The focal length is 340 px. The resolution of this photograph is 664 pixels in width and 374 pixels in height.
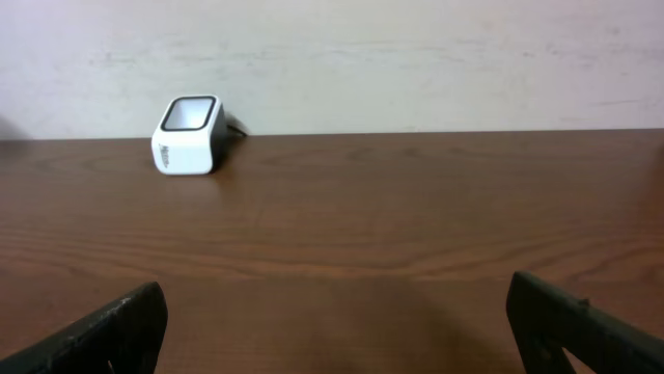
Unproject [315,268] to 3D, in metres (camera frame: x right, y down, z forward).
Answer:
(-0.013, 0.081, 0.329)

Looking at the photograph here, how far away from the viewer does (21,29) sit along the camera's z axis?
1.773 ft

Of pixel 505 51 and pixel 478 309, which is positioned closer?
pixel 478 309

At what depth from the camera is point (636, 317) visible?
0.267 m

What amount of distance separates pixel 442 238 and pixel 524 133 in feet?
1.120

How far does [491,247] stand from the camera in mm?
342

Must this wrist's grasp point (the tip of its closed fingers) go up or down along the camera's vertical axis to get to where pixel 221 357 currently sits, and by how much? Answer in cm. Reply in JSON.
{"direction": "down", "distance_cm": 9.6}

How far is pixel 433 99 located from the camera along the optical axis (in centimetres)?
56.7

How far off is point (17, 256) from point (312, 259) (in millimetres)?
326

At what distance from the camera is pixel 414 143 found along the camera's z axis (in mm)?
560

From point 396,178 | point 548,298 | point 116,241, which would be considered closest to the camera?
point 548,298

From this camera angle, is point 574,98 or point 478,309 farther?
point 574,98

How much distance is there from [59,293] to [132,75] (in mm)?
393

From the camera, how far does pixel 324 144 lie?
0.572 metres

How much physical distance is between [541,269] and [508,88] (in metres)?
0.351

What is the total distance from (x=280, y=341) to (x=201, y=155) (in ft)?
1.007

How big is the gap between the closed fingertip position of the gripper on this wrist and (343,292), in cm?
21.6

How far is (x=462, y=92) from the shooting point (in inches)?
21.99

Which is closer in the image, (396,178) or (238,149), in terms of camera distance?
(396,178)

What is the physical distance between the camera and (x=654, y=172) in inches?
17.74

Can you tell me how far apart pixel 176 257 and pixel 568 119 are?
642 mm

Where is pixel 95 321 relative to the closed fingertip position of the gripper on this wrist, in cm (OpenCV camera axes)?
(-5.0, -0.6, -2.3)

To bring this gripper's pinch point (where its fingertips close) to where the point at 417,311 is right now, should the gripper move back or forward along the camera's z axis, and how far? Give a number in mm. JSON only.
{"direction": "forward", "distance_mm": 186}

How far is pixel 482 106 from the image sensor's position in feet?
1.870

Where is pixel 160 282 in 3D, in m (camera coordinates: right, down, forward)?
(-0.163, 0.093, 0.323)

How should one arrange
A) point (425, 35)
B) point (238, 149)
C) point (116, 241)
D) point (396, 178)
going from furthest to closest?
point (238, 149)
point (425, 35)
point (396, 178)
point (116, 241)

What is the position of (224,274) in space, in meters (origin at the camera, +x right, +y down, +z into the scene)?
(-0.101, 0.087, 0.327)
